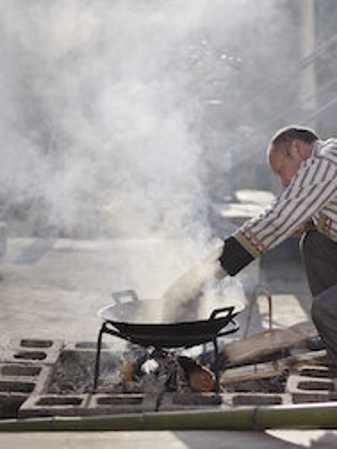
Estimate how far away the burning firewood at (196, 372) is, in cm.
487.9
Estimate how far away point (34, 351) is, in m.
5.52
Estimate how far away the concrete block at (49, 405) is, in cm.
453.7
